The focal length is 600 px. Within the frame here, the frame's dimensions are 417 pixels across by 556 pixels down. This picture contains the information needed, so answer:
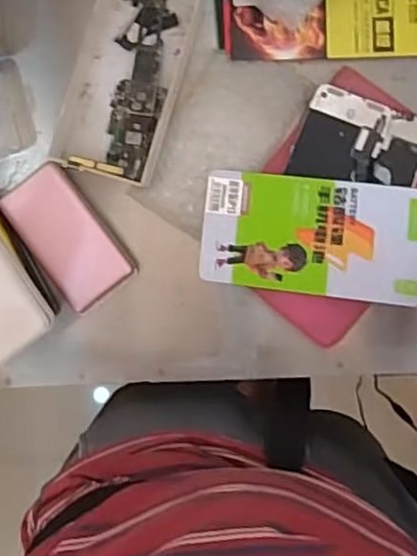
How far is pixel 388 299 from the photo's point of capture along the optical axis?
0.51 m

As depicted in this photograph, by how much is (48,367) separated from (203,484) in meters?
0.21

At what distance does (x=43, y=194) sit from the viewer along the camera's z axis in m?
0.53

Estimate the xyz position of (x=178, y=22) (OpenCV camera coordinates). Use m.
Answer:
(-0.027, -0.234, 0.521)

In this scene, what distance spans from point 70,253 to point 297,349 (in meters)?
0.21

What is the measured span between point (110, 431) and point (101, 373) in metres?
0.05

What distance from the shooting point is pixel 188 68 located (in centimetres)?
52.5

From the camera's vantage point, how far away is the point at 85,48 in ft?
1.71

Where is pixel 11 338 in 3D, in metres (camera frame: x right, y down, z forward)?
(-0.164, 0.049, 0.502)

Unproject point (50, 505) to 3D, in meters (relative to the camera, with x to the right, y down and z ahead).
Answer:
(-0.121, 0.168, 0.484)

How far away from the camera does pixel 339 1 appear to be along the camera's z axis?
51.3cm

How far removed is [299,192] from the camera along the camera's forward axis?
50.4cm

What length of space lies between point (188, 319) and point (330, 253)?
5.53 inches

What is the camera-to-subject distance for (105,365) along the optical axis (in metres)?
0.57

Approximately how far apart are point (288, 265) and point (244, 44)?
0.20 metres

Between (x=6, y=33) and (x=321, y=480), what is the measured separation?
47.3cm

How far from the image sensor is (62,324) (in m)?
0.56

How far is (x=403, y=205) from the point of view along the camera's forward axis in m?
0.50
